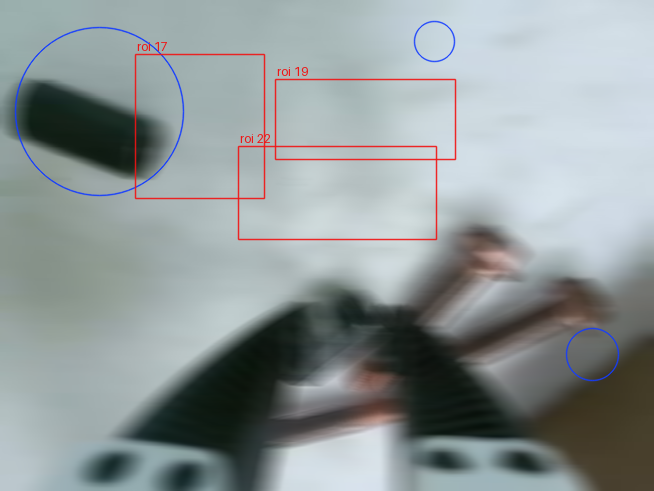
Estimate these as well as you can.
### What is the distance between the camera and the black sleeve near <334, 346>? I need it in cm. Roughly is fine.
16 centimeters

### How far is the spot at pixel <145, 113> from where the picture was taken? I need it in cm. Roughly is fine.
14 centimeters

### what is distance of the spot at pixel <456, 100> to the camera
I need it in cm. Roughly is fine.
14 centimeters

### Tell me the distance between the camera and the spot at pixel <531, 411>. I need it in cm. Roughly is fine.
18 centimeters

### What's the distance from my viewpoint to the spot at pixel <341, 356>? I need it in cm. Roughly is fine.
16 centimeters

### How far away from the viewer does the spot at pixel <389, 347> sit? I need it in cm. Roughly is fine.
11 centimeters

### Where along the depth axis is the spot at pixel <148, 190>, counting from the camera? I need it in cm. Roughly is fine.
15 centimeters

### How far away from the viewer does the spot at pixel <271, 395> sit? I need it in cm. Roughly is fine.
10 centimeters

